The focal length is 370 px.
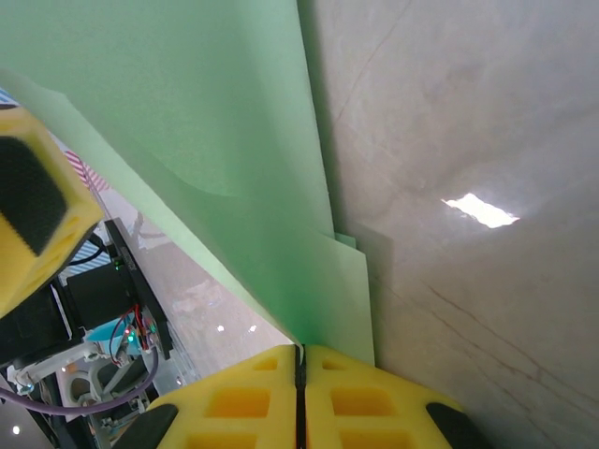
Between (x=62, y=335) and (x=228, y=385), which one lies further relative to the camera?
(x=62, y=335)

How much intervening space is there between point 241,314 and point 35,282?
0.072m

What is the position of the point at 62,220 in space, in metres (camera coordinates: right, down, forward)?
(-0.046, -0.001, 0.072)

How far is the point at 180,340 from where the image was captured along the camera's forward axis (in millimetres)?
310

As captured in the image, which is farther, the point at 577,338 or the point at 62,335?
the point at 62,335

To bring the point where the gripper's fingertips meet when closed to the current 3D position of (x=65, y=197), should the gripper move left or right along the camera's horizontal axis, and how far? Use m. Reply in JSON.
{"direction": "left", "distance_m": 0.045}

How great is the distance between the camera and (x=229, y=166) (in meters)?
0.077

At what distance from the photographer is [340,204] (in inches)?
2.82

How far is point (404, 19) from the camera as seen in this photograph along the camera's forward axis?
48mm

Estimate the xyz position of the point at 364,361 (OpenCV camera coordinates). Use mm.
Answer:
(15, 29, 79)

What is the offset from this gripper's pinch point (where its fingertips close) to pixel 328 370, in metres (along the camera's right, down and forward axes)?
(0.005, -0.005, -0.018)

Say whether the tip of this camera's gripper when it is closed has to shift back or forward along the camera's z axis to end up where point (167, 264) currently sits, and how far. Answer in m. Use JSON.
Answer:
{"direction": "forward", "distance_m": 0.156}

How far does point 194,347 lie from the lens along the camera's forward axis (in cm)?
26.5

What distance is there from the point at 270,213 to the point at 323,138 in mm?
19

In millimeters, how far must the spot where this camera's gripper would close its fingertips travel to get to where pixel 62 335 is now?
356

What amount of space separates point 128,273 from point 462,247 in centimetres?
40.5

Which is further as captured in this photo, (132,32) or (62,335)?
(62,335)

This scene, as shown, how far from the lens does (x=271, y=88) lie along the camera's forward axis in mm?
67

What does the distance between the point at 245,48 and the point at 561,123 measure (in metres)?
0.051

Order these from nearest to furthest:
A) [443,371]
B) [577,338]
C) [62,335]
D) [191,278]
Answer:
[577,338] → [443,371] → [191,278] → [62,335]

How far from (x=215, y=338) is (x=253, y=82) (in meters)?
0.160

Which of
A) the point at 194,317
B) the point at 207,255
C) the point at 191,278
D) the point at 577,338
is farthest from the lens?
the point at 194,317

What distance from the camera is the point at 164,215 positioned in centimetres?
8.2

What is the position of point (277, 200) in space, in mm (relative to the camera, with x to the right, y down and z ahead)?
(-4, -5, 76)

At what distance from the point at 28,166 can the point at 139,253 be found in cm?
29.9

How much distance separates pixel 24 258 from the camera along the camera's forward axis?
7.8 cm

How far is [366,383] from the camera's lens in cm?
6.9
